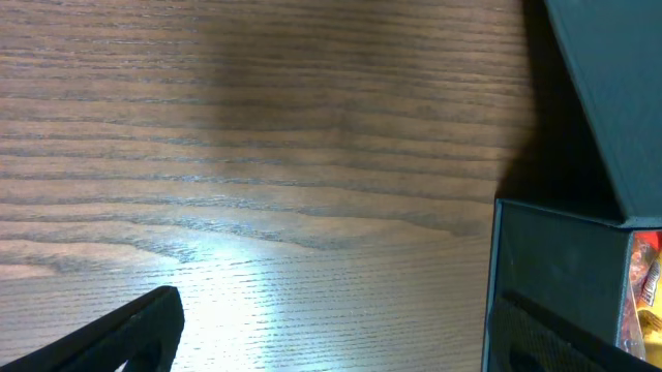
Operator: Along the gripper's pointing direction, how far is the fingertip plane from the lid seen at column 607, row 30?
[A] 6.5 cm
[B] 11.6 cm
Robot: B
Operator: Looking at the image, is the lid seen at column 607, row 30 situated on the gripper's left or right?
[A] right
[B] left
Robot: A
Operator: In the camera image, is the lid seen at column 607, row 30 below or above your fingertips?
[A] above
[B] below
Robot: A
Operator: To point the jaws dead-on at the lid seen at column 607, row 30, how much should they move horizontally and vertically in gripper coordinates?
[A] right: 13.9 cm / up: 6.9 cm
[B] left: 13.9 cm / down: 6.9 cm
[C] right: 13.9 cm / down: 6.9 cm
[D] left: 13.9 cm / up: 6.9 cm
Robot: A
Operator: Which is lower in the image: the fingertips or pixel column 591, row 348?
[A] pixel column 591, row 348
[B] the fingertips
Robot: A
